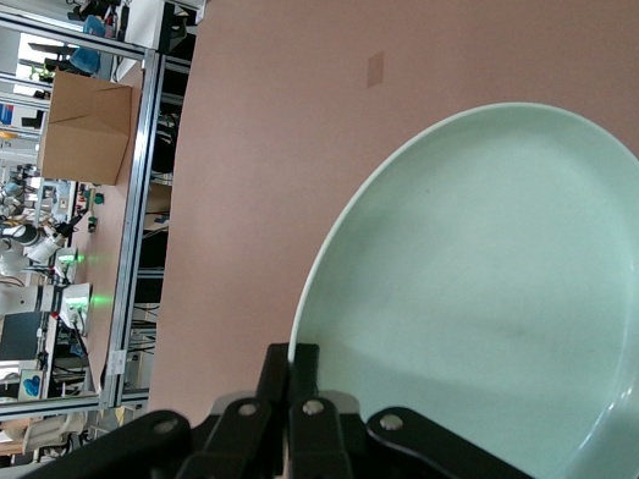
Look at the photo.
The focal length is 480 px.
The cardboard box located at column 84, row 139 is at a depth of 161.8 cm.
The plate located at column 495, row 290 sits 16.9 cm from the camera.
